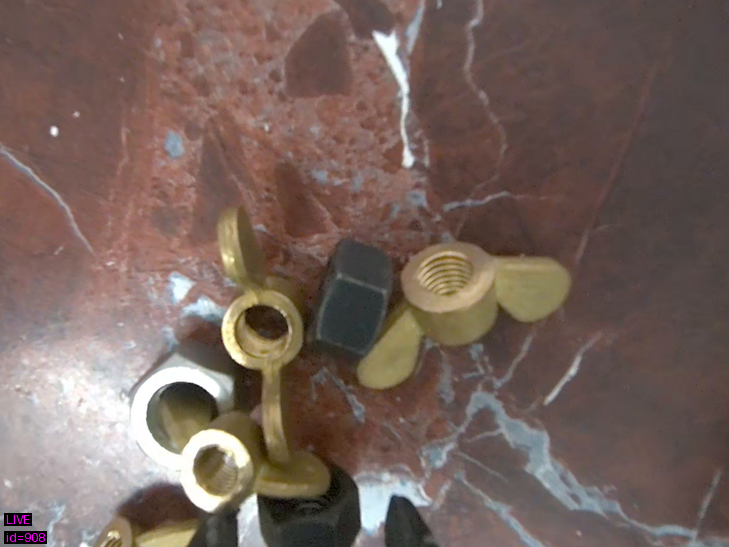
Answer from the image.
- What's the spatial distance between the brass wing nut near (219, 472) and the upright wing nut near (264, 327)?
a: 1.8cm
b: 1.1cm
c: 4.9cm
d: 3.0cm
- d
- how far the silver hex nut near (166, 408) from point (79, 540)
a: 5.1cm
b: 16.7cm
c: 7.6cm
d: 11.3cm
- a
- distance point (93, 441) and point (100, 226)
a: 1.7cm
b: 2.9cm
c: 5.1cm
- c
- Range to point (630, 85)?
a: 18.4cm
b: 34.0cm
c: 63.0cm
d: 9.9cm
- d
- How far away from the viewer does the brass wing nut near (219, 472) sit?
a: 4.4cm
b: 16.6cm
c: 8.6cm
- c
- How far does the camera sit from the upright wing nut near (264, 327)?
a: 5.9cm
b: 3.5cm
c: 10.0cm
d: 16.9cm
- c
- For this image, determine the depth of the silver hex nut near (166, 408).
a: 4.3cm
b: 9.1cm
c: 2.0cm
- b
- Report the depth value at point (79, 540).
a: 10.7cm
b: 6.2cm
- a
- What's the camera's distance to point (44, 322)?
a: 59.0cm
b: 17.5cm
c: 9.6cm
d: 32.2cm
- c
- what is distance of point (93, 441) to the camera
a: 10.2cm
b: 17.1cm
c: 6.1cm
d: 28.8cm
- a
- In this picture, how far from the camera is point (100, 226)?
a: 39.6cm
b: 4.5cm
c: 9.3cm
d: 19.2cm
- c
